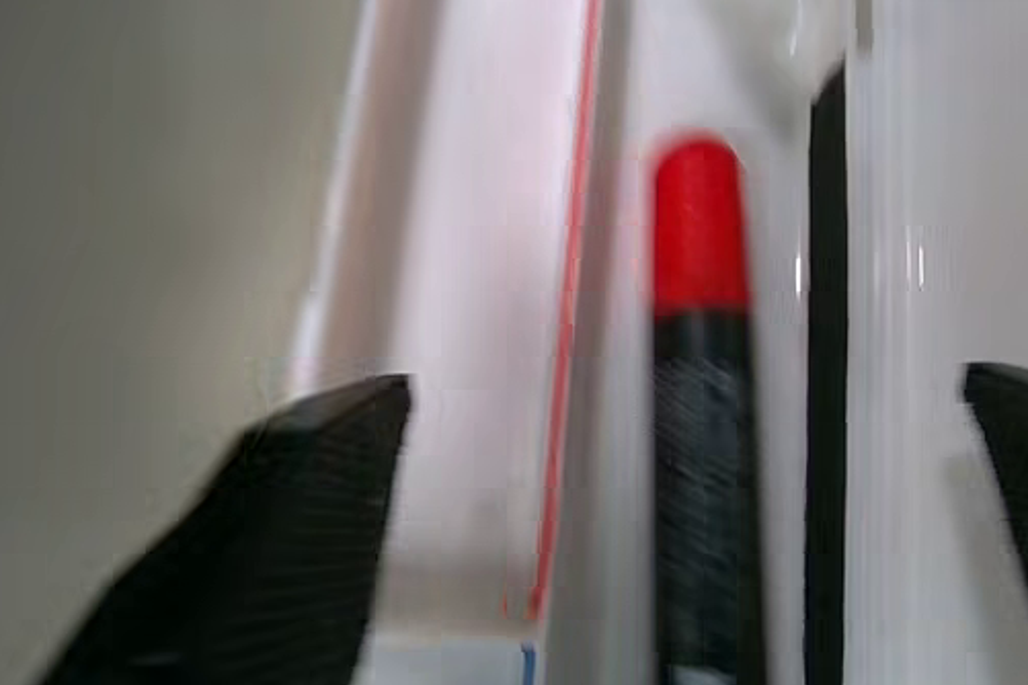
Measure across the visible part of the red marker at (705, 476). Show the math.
Actual span ≈ 1.6 cm
Edges: (656, 478), (756, 474)
Apparent span = √((756 − 656)² + (478 − 474)²) = 100 px
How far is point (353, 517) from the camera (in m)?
0.080
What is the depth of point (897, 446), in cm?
14.2
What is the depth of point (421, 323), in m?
0.136
